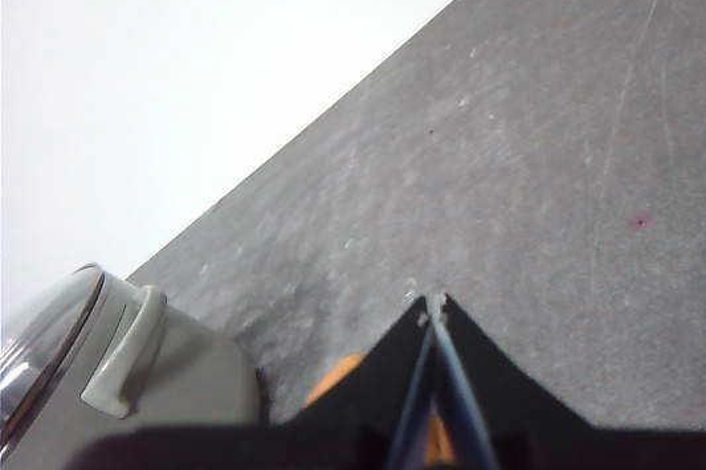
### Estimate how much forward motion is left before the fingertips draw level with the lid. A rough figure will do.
About 10 inches.

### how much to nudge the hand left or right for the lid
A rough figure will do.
11 inches to the left.

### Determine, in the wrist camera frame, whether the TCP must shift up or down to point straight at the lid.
Down.

